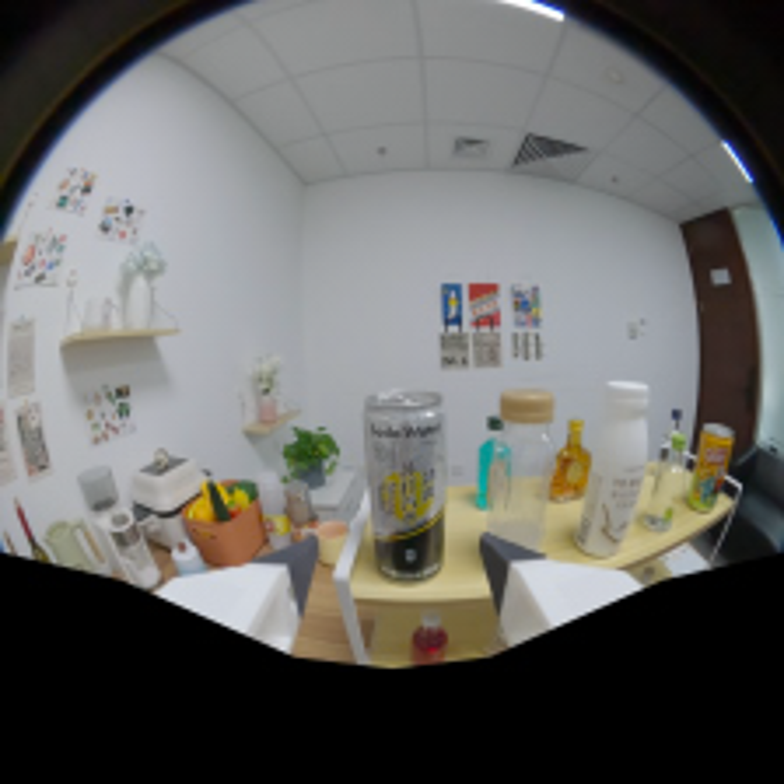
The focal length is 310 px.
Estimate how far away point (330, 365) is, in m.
2.058
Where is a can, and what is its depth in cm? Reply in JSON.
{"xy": [404, 484], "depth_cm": 18.6}
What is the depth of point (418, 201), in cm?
181.4
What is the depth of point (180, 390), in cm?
88.5
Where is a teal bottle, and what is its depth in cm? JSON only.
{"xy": [495, 463], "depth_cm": 20.2}
